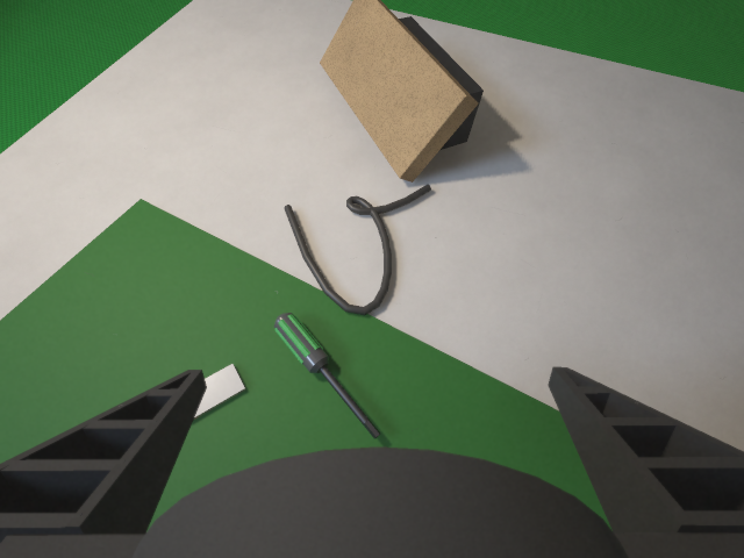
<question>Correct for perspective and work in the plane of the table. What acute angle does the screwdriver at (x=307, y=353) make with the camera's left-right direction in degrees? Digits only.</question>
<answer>49</answer>
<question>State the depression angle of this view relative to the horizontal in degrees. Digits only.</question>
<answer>59</answer>
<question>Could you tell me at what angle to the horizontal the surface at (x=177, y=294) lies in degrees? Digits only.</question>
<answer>0</answer>
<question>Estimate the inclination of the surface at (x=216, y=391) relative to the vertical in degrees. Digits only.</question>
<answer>90</answer>
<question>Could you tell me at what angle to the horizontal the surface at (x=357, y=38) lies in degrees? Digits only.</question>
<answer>54</answer>
